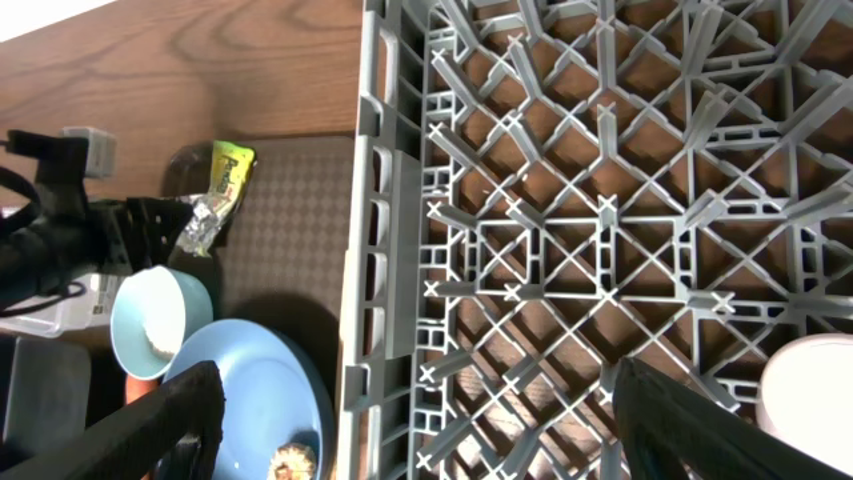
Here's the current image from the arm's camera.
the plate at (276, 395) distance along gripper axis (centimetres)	24.8
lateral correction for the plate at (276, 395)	left
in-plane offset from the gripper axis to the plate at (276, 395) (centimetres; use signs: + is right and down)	(-14.5, 24.5)
